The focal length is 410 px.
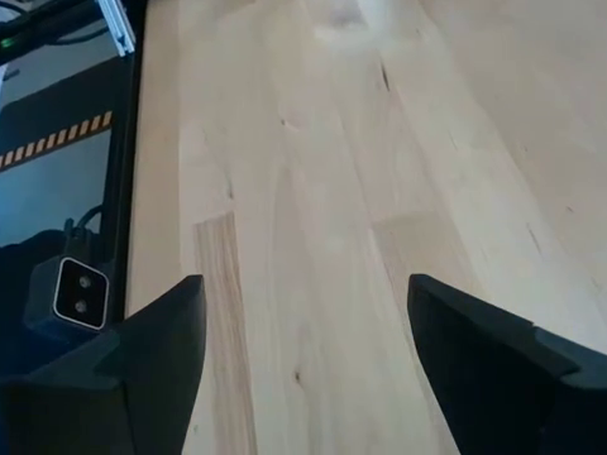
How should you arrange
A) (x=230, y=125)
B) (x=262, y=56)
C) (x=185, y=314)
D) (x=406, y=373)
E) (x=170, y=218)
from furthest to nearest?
(x=262, y=56) > (x=230, y=125) > (x=170, y=218) > (x=406, y=373) > (x=185, y=314)

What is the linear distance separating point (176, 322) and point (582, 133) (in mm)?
276

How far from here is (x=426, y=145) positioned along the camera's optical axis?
285 mm

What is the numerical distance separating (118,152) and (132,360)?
358 mm

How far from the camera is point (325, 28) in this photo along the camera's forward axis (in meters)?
0.38

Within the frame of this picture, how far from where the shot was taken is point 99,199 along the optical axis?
35.9cm

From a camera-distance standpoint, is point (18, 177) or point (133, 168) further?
point (18, 177)

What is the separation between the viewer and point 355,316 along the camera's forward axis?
0.796 ft

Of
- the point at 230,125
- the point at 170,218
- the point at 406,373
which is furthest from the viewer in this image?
the point at 230,125

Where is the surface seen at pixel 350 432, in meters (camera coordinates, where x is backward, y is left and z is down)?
(-0.214, -0.024, 0.106)

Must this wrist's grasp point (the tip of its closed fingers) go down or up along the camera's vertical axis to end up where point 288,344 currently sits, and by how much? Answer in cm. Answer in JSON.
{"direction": "down", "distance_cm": 5.1}

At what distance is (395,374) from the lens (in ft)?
0.73

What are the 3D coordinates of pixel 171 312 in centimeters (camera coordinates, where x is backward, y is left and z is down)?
(-7.7, 2.5, 1.6)

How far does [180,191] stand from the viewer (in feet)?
1.08

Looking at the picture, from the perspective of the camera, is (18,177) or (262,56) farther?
(18,177)

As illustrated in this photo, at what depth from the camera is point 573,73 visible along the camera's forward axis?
0.922 feet

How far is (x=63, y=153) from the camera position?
1.68m

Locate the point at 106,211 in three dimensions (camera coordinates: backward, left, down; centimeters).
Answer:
(-33.7, 16.8, -1.3)

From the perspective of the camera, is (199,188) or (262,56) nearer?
(199,188)

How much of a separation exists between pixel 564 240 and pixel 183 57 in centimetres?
37.5

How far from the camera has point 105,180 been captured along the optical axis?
36.3 cm

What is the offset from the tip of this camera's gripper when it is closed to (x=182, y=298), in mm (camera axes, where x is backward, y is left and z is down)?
(26, 27, -3)

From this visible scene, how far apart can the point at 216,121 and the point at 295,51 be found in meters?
0.10

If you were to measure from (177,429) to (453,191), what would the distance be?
228 mm

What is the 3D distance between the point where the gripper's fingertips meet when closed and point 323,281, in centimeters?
15.0

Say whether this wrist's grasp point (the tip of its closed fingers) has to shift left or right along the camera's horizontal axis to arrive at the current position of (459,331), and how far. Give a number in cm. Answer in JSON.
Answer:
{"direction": "right", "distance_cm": 2.9}

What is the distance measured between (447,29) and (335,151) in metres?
0.14
